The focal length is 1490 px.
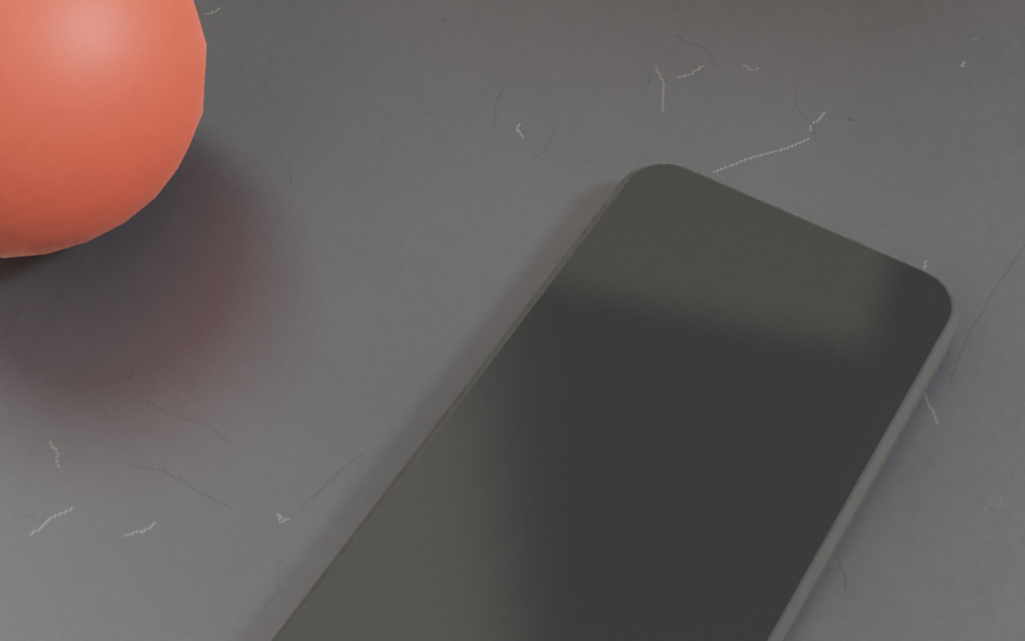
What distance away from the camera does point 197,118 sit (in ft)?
0.98

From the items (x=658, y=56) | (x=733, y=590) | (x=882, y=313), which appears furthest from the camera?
(x=658, y=56)

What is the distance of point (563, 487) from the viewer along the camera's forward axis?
0.872 feet

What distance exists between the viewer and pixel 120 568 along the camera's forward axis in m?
0.27

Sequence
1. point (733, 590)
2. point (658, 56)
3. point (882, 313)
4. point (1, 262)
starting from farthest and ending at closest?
1. point (658, 56)
2. point (1, 262)
3. point (882, 313)
4. point (733, 590)

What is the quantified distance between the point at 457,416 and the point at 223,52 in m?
0.12

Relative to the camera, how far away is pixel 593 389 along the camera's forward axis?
0.911 ft

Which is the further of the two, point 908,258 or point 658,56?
point 658,56

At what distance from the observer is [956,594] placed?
0.26 meters

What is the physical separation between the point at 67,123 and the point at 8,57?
0.050 feet

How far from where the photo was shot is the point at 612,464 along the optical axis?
10.55 inches

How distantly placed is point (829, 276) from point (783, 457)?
0.04 metres

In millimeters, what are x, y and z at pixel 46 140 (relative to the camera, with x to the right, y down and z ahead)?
(-84, -32, 266)

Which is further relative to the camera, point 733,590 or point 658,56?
point 658,56

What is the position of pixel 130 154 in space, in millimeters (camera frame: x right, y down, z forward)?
(-72, -31, 279)

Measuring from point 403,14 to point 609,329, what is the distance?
108mm

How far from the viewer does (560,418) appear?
0.899 feet

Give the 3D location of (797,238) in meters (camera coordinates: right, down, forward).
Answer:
(0.057, -0.016, 0.296)

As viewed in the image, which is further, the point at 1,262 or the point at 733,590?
the point at 1,262

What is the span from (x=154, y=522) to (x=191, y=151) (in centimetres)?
9.2

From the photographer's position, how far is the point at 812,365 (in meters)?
0.28

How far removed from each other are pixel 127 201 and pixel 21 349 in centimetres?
3.9

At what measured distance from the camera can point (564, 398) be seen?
0.28m
